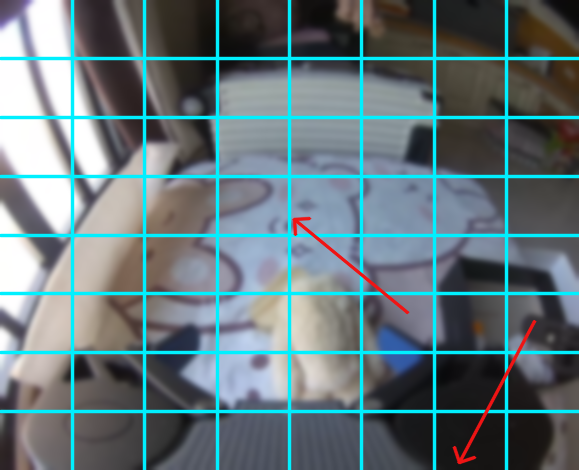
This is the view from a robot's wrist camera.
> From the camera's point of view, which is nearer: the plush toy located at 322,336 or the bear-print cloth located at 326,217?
It's the plush toy.
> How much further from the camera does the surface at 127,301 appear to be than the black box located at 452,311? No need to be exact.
7 cm farther.
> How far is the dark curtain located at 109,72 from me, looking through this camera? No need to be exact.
Its depth is about 31 cm.
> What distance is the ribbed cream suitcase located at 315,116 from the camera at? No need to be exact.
The camera is 48 cm from the ribbed cream suitcase located at 315,116.
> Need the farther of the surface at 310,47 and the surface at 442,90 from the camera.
It would be the surface at 442,90.
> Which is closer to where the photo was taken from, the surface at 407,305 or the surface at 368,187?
Looks like the surface at 407,305.
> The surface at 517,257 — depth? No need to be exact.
Depth: 38 cm.
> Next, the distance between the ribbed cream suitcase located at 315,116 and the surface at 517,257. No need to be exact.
They're about 49 cm apart.
